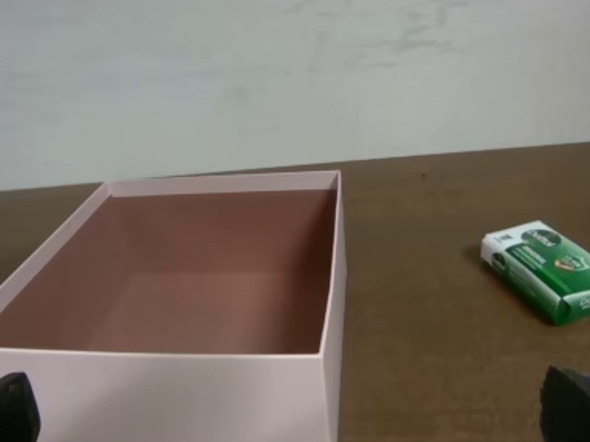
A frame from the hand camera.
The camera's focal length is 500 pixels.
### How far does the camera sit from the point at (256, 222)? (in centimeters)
approx. 40.8 centimeters

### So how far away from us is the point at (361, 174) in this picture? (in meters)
approx. 0.595 meters

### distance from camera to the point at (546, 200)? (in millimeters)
approx. 497 millimeters

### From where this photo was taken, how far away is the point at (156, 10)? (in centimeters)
approx. 54.9 centimeters

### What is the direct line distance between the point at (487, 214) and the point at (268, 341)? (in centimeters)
approx. 25.7 centimeters

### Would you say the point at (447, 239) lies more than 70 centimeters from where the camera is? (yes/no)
no

